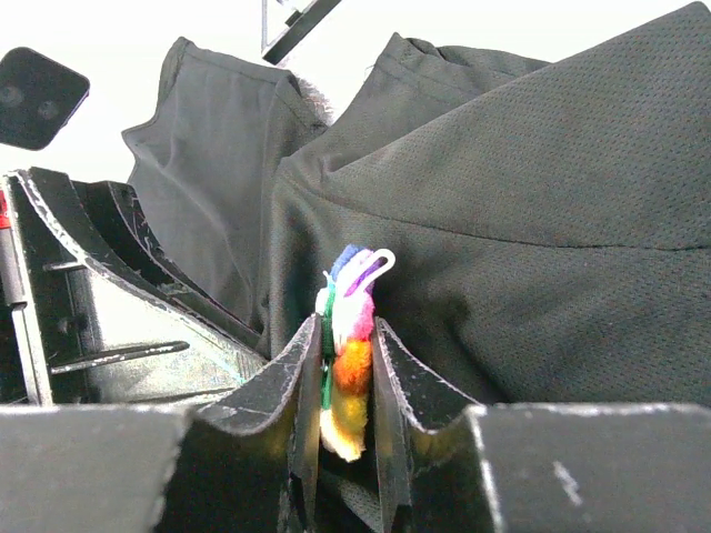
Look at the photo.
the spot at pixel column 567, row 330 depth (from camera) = 0.12 meters
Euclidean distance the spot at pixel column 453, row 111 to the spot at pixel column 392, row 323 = 0.08 meters
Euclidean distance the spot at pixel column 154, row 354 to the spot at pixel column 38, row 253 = 0.06 meters
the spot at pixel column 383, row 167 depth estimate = 0.17 meters
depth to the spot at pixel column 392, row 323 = 0.16 meters
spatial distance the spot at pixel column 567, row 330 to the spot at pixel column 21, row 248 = 0.18 meters
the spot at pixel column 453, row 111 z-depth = 0.15 meters
